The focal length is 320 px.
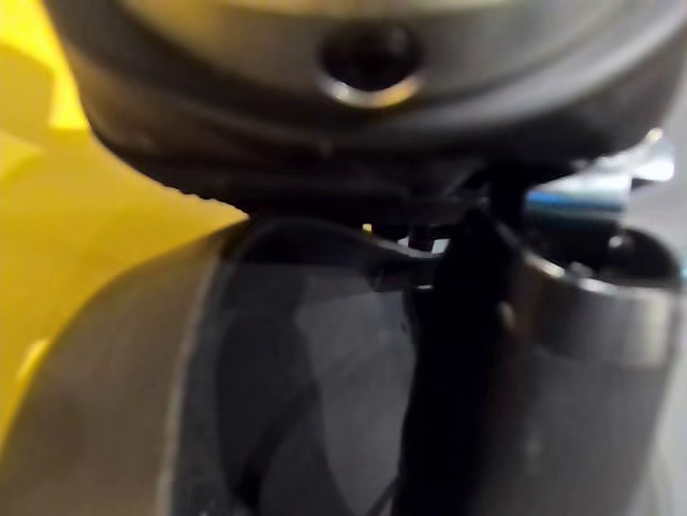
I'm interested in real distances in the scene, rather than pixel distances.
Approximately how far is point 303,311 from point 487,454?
5.8 centimetres

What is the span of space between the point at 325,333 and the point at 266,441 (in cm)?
3.3

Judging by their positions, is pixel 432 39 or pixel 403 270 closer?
pixel 432 39

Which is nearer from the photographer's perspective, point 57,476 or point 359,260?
point 57,476

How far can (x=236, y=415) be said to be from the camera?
0.260 ft

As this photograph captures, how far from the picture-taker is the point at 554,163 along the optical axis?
0.159ft

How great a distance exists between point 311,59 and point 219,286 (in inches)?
1.52

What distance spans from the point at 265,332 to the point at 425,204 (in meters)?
0.05

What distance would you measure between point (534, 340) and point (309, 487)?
0.09 m

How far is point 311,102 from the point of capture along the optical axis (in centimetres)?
4.1

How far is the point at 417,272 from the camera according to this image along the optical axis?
10.0 centimetres

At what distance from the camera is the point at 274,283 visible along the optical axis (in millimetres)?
84

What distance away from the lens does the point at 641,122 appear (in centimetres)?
4.5

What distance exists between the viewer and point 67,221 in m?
0.10

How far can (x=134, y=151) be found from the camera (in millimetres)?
49

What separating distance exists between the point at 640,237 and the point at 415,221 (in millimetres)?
46

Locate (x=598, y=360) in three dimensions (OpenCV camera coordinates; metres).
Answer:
(0.031, 0.011, 0.041)

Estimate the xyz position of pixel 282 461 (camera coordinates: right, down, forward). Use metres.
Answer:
(-0.022, 0.054, 0.092)

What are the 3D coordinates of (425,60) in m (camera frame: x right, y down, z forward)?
(0.008, -0.025, 0.037)

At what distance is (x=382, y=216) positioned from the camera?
7.9cm

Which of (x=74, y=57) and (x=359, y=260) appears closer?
(x=74, y=57)
